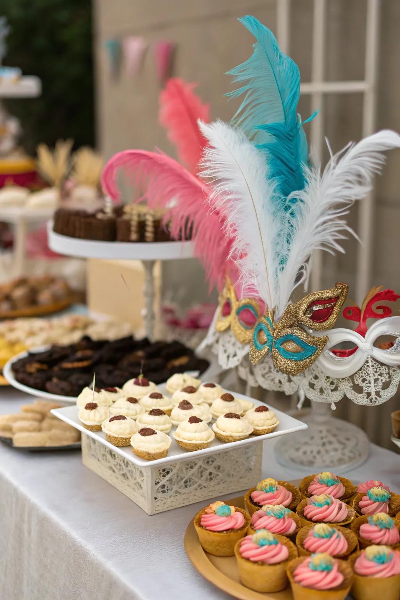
Input: Work out how far the mini cupcake in cookie cup @ (264, 560) is from the camera's viewpoint. No need to be exact. Reply in plain English.
Output: Close to 104 cm.
Input: Not the length, the width: how wide is the mini tart shell @ (264, 570)? No need to be exact. Reply in plain English.
Output: 6 cm, roughly.
Input: Length of the pink frosting swirl @ (317, 576) (longest side)? No need to be exact. Reply in plain English.
Output: Best guess, 5 cm.
Input: How wide does the hand have to open to take the mini cupcake in cookie cup @ (264, 560)? No need to be exact. Reply in plain English.
Output: Probably around 5 cm.
